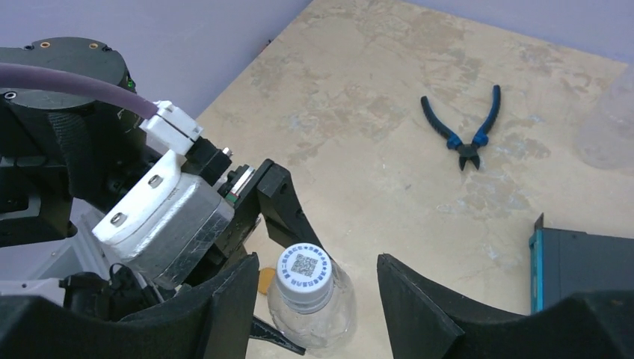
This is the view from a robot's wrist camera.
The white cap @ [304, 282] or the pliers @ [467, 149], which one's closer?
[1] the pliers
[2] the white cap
2
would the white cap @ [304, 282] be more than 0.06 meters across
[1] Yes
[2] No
2
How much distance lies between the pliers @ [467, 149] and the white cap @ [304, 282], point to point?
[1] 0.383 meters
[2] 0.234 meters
1
